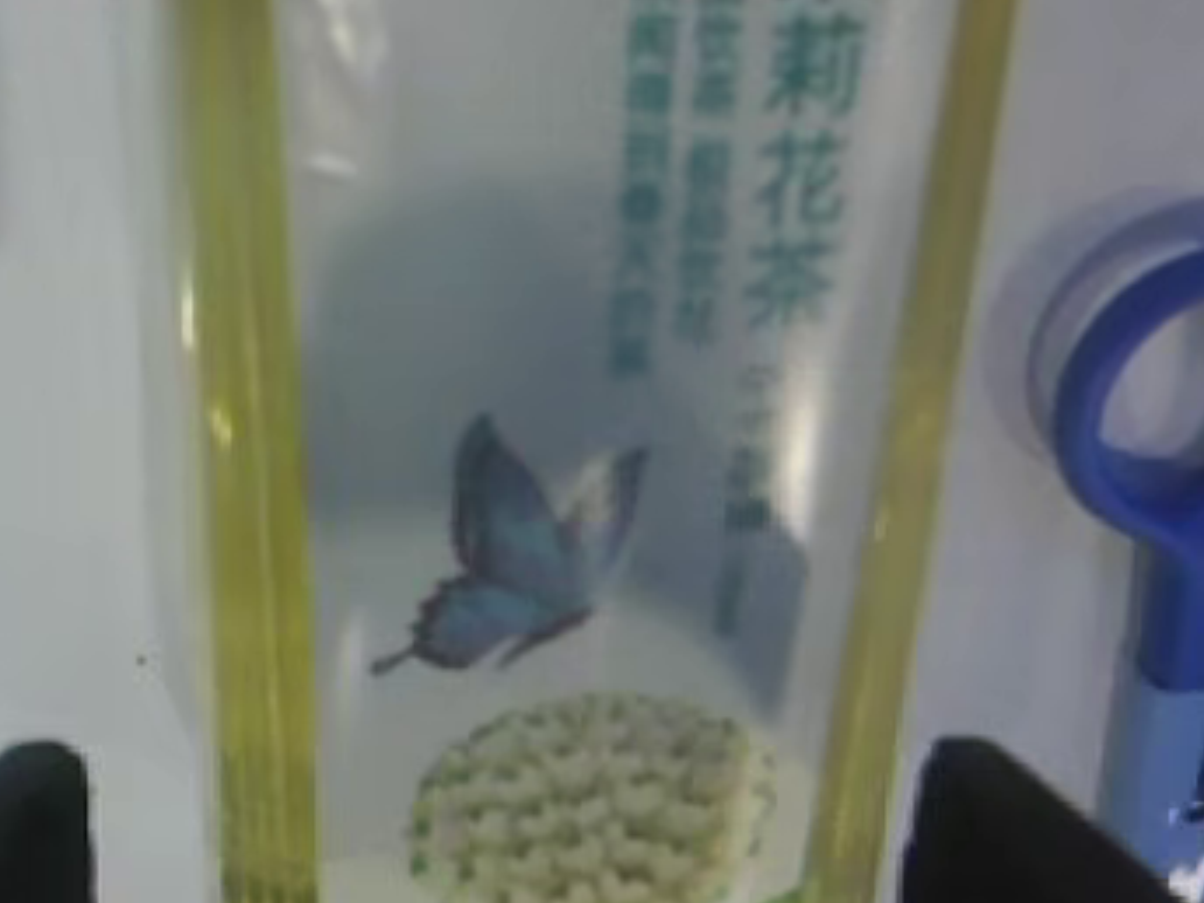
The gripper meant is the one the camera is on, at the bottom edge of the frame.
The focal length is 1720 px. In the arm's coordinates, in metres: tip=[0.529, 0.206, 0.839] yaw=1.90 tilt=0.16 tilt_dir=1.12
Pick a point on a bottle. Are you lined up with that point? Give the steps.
Bottle: at (575, 432)
Going straight down, the gripper lands at: (491, 787)
Gap right in the image ≈ 0.006 m
Gap up in the image ≈ 0.029 m
Image right, in the arm's axes = (cos(yaw), sin(yaw)) = (cos(1.90), sin(1.90)) = (-0.323, 0.946)
Image up, in the arm's axes = (-sin(yaw), cos(yaw)) = (-0.946, -0.323)
Move = gap right × image right + gap up × image up = 0.006 × (-0.323, 0.946) + 0.029 × (-0.946, -0.323) = (-0.029, -0.004) m
New position = tip + move = (0.529, 0.206) + (-0.029, -0.004) = (0.500, 0.202) m
Distance to move = √((-0.029)² + (-0.004)²) = 0.029 m
Lined up (within 0.02 m)? 0.029 ≥ 0.02, so no
